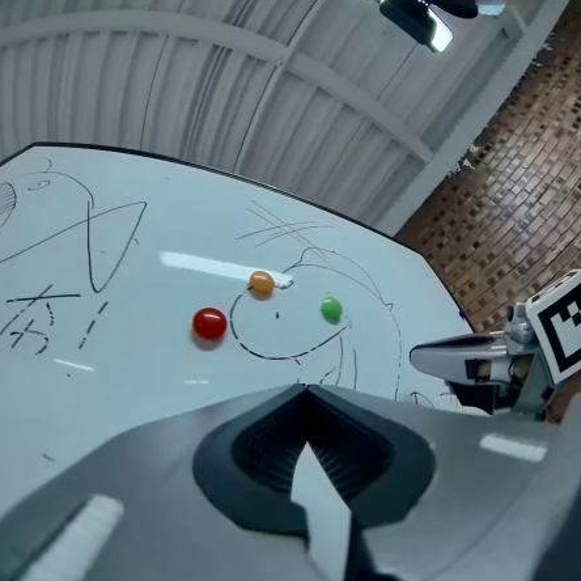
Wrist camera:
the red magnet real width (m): 0.028
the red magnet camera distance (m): 0.153
